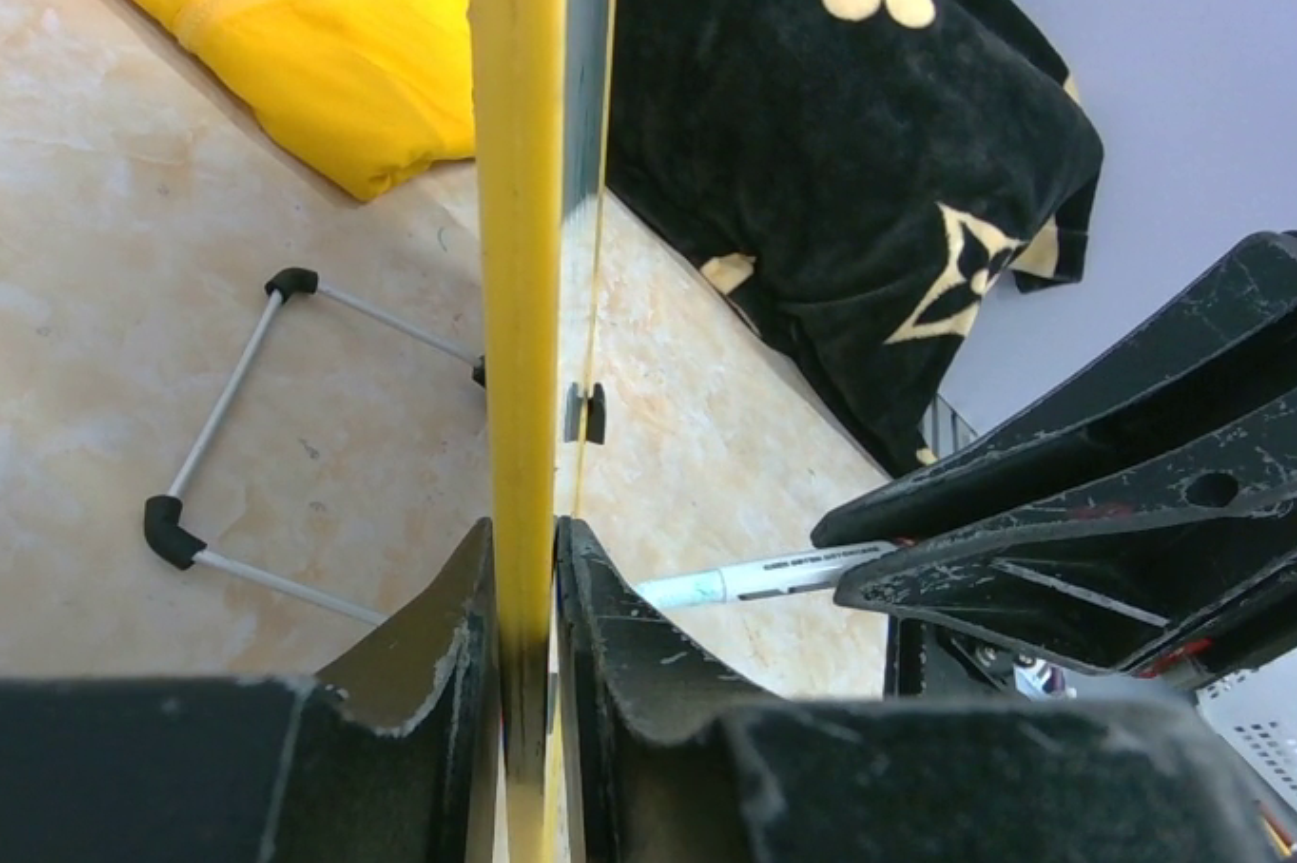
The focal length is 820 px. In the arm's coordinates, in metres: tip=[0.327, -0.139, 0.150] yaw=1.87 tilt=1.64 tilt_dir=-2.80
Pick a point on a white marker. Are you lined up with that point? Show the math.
White marker: pixel (809, 571)
Spot straight below the gripper: (265, 793)
Offset right in the picture ≈ 0.086 m
Offset up in the picture ≈ 0.029 m
Picture right, in the arm's axes = (cos(yaw), sin(yaw)) = (cos(1.87), sin(1.87)) = (-0.295, 0.956)
Picture up, in the arm's axes = (-sin(yaw), cos(yaw)) = (-0.956, -0.295)
Move = offset right * picture right + offset up * picture up = 0.086 * (-0.295, 0.956) + 0.029 * (-0.956, -0.295) = (-0.053, 0.074) m
New position = tip + move = (0.327, -0.139) + (-0.053, 0.074) = (0.274, -0.065) m
Length of the move = sqrt((-0.053)^2 + 0.074^2) = 0.091 m
Lined up (within 0.02 m)? 0.091 >= 0.02, so no
